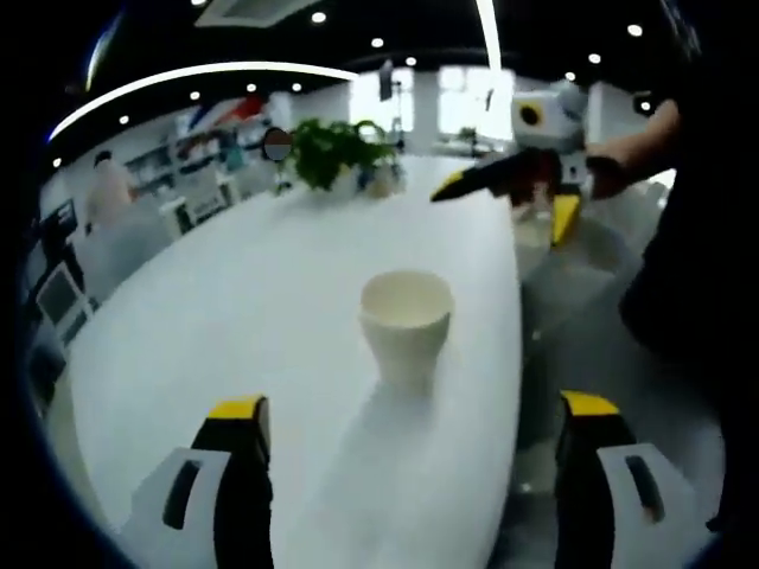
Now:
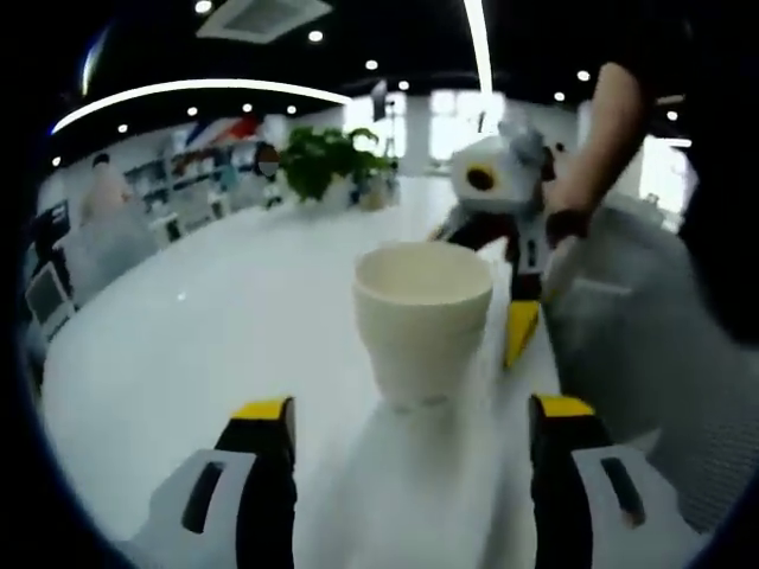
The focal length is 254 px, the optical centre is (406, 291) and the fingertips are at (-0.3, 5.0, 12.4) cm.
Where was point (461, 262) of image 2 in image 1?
[434, 289]
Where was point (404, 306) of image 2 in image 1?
[391, 327]
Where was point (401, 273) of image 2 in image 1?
[393, 298]
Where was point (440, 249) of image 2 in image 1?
[421, 277]
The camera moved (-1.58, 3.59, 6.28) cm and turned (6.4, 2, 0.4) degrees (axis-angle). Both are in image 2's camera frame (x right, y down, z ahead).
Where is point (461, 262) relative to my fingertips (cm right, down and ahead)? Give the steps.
In image 1: (434, 289)
Lens distortion: small
Without the rotation = (434, 289) rotated by (-6.4, -2, -0.4) degrees = (425, 317)
Parallax in y = 317 - 262 = 55 px
Pixels from centre = 317 - 291 = 26 px
Depth = (focal length * move down - pixels from centre * move ahead) / parallax = (254 * 3.59 - 26 * 6.28) / 55 = (911.86 - 163.28) / 55 = 748.58 / 55 = 13.6 cm
Right of the camera ≈ 3.1 cm
Down from the camera ≈ -1.6 cm
From the fingertips = (right, down, depth) - fingertips = (3.1, -1.6, 13.6) - (-0.3, 5.0, 12.4) = (3.4, -6.6, 1.2) cm
Would the fingertips close on that exact spot? no
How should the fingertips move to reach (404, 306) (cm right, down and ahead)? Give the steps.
In image 1: (391, 327)
Lens distortion: small
Without the rotation = (391, 327) rotated by (-6.4, -2, -0.4) degrees = (382, 357)
Parallax in y = 357 - 306 = 51 px
Pixels from centre = 357 - 291 = 66 px
Depth = (focal length * move down - pixels from centre * move ahead) / parallax = (254 * 3.59 - 66 * 6.28) / 51 = (911.86 - 414.48) / 51 = 497.38 / 51 = 9.8 cm
Right of the camera = (x - centre x) * depth / focal length = (404 - 406) * 9.8 / 254 = -0.1 cm
Down from the camera = (y - centre y) * depth / focal length = (306 - 291) * 9.8 / 254 = 0.6 cm
From the fingertips = (right, down, depth) - fingertips = (-0.1, 0.6, 9.8) - (-0.3, 5.0, 12.4) = (0.2, -4.4, -2.6) cm
Would the fingertips close on that exact spot? no
